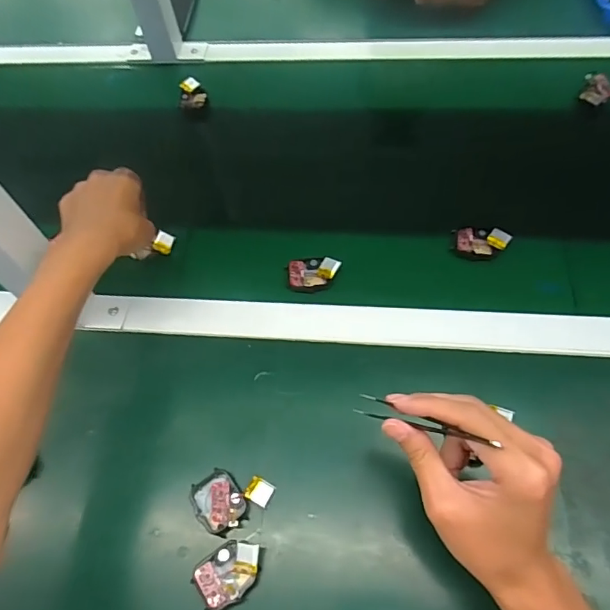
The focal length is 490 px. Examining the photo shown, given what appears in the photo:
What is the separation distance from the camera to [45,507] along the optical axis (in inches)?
16.74

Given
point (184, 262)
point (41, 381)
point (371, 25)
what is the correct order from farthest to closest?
1. point (371, 25)
2. point (184, 262)
3. point (41, 381)

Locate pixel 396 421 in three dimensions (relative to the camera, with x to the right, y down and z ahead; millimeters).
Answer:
(61, 78, 324)

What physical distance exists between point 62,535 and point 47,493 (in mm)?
38

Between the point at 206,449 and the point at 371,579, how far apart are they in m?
0.182

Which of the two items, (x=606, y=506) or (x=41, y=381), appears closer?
(x=41, y=381)

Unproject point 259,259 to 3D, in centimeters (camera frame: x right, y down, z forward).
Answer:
(-5.0, -5.0, 52.4)

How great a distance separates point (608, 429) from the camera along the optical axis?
42.4 centimetres

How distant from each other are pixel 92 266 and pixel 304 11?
63.6 cm

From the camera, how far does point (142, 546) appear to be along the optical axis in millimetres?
440

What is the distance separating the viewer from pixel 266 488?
0.403 meters

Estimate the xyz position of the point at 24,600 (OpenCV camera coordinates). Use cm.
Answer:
(-23.2, 24.3, 40.0)

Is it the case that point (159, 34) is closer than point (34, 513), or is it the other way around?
point (34, 513)

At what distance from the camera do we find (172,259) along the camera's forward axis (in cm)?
53.6

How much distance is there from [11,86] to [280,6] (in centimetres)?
43.2

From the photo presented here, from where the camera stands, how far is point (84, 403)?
1.488 ft

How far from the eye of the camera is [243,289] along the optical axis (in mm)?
503

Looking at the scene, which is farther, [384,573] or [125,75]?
[125,75]

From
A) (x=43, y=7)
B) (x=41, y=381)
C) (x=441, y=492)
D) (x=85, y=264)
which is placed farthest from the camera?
(x=43, y=7)

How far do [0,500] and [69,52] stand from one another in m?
0.659

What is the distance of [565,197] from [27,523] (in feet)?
3.473

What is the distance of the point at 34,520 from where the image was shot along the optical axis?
419 mm

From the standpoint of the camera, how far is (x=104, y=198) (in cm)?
42.7
